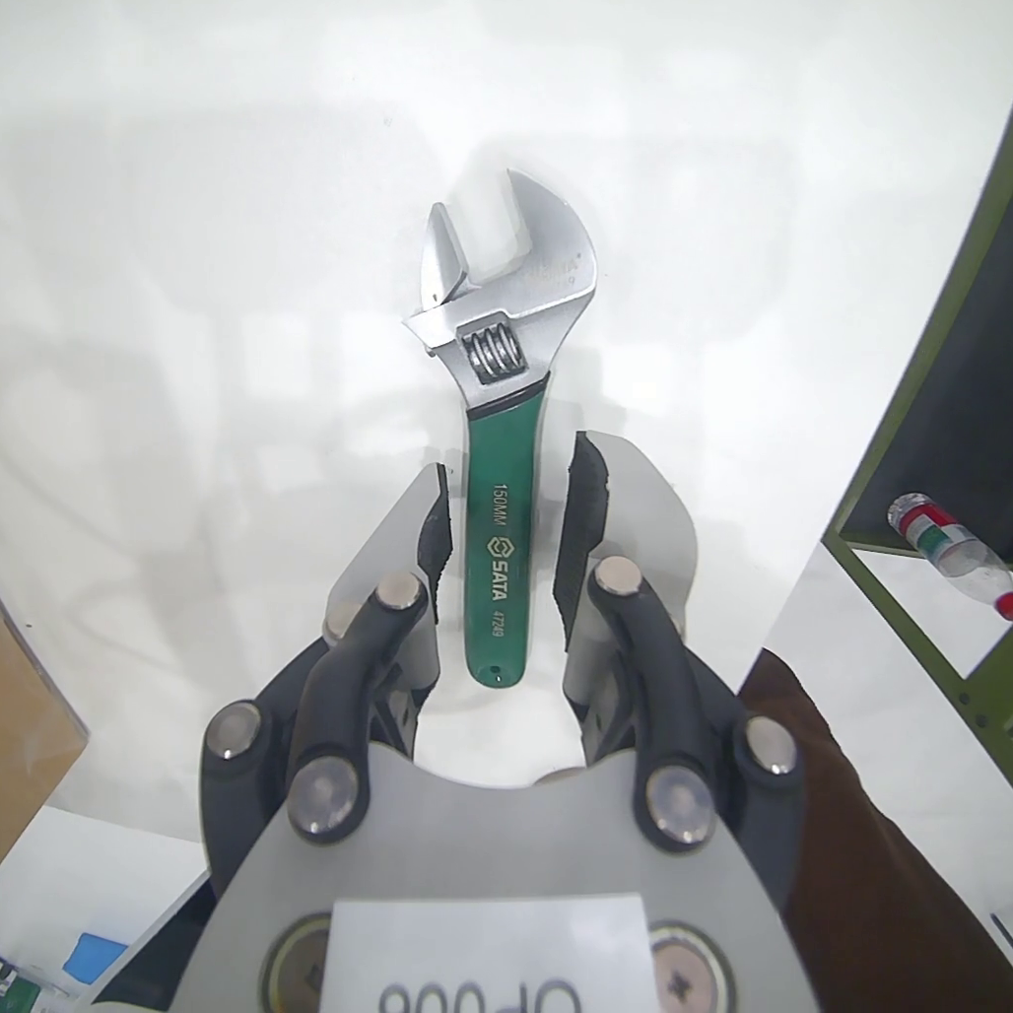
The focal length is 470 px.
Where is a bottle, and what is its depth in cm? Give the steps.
Pixel: (950, 555)
Opposite edges: (941, 575), (976, 536)
Span in the image = √((976 - 941)² + (575 - 536)²) = 52 px
Actual span ≈ 6.6 cm
Distance = focal length × actual span / span in the image = 470 × 6.6 / 52 = 59.7 cm
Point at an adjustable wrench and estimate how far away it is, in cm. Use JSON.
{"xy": [504, 385], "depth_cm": 10.8}
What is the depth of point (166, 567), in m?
0.160
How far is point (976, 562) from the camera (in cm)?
56.5
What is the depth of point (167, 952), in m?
0.529
